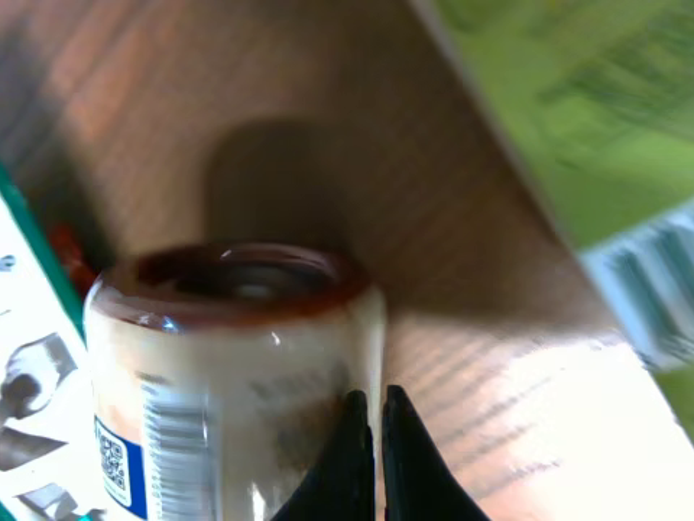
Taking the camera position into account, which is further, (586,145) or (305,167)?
(305,167)

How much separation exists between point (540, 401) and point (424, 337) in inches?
1.39

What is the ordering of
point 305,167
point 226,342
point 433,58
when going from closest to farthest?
point 226,342, point 433,58, point 305,167

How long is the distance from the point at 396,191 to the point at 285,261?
0.120 feet

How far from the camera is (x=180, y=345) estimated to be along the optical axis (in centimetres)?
8.3

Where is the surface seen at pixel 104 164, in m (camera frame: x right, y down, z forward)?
(-0.086, -0.034, 0.170)

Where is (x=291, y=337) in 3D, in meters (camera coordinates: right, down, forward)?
(-0.010, 0.014, 0.085)

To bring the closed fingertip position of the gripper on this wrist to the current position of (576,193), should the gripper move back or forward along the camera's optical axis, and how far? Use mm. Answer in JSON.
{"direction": "back", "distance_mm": 33}

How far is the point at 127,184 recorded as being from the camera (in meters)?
0.167

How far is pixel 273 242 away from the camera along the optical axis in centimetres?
14.5

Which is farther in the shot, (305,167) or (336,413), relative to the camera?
(305,167)

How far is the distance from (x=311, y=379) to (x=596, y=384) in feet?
0.256

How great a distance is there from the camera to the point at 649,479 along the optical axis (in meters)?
0.118

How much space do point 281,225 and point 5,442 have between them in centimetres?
11.9

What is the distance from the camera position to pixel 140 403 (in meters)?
0.087

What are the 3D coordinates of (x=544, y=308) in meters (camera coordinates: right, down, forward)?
(0.051, 0.013, 0.119)

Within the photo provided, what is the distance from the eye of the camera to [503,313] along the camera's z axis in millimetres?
123

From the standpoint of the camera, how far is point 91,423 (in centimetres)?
15.1

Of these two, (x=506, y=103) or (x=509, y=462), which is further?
(x=509, y=462)

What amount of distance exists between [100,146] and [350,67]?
0.099 m

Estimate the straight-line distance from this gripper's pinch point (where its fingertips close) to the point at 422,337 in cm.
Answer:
4.5

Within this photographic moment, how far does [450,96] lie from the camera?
0.118 m

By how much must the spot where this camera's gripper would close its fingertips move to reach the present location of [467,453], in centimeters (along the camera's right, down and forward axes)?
(3.2, 2.2, 4.1)

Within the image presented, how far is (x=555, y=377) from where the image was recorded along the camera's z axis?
4.78 inches

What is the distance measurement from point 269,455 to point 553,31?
8.1cm

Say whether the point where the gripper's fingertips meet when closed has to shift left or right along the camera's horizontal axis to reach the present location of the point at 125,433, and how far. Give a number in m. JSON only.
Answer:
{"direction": "left", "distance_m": 0.046}

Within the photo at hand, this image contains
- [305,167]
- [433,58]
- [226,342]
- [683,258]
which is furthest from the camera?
[305,167]
